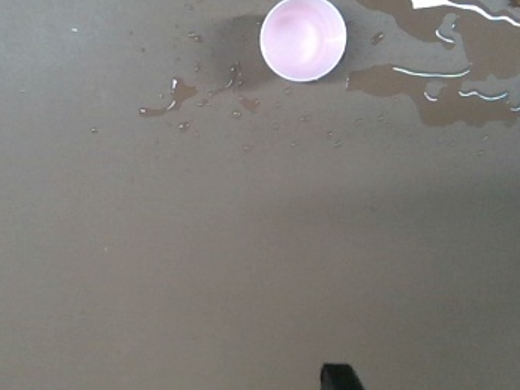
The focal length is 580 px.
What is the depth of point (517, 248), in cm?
63.6
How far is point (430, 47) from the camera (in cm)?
59.7
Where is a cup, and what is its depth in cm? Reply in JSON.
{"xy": [304, 30], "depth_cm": 57.1}
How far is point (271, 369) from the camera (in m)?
0.673
